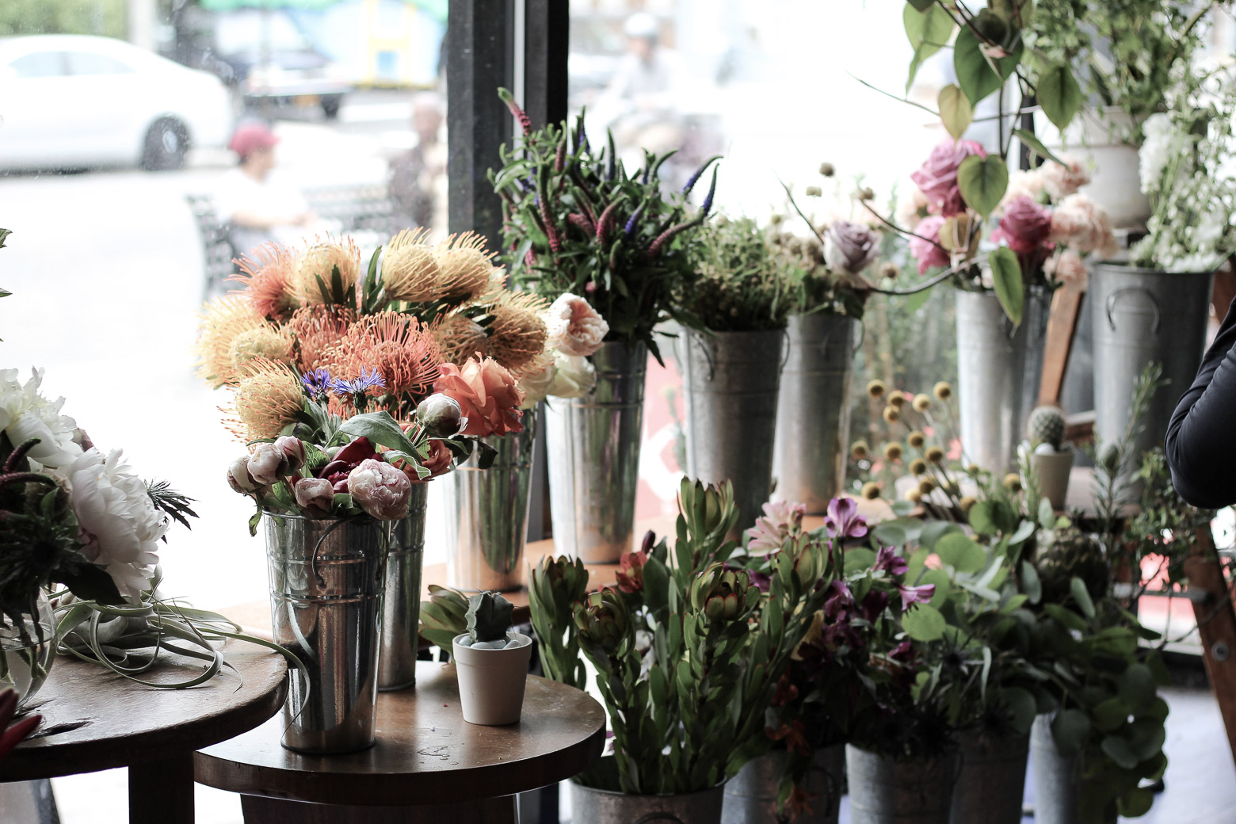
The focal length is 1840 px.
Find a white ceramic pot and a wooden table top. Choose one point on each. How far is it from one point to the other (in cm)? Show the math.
White ceramic pot: pixel (492, 680), depth ≈ 216.7 cm
Wooden table top: pixel (421, 751), depth ≈ 209.5 cm
Offset across the image ≈ 10.4 cm
Depth offset = 216.7 - 209.5 = 7.2 cm
Straight-line distance = √(offset across the image² + depth offset²) = √(10.4² + 7.2²) = 12.6 cm
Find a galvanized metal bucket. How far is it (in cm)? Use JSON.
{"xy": [329, 627], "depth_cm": 204.0}
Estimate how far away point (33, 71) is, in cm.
240.6
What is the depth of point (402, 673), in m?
2.30
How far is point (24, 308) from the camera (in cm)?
245.0
